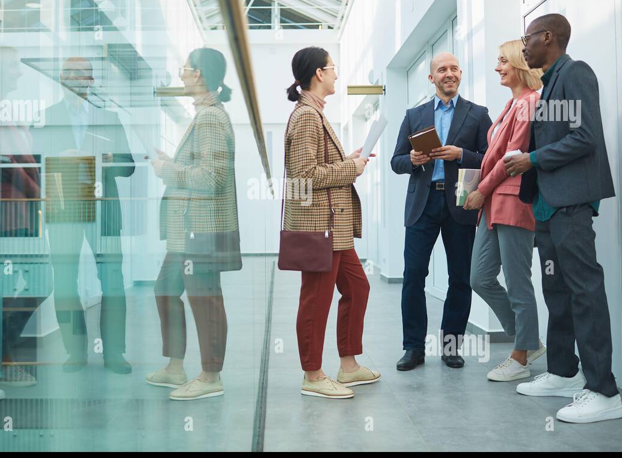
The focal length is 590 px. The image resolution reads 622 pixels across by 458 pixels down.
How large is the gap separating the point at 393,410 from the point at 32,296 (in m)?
1.77

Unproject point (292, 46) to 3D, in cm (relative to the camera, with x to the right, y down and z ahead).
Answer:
(-43, -421, 1355)

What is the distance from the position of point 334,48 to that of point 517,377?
1210 centimetres

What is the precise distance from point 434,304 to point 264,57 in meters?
9.08

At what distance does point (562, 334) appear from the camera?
8.80 feet

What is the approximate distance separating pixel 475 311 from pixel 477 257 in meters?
1.22

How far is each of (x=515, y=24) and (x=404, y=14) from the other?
2.78 m

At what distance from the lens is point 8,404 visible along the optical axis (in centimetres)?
102

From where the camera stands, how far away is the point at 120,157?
1201 millimetres

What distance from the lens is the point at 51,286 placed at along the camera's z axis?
1.10 metres

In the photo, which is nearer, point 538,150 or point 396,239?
point 538,150

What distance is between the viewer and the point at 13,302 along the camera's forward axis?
3.58 feet

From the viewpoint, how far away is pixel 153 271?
1.25 m

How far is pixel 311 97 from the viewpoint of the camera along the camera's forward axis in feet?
9.12

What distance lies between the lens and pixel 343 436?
2182 millimetres

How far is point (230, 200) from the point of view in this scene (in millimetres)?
1821

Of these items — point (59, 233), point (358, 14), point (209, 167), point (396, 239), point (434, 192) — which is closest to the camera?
point (59, 233)

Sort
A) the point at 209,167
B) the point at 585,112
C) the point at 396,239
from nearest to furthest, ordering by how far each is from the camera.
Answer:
1. the point at 209,167
2. the point at 585,112
3. the point at 396,239

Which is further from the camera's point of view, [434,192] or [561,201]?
[434,192]

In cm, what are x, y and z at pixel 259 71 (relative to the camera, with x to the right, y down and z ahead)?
(-114, -350, 1302)

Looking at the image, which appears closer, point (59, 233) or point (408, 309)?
point (59, 233)

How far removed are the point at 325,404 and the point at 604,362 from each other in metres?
1.13

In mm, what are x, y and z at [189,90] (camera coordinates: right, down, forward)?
(-285, -325, 1369)
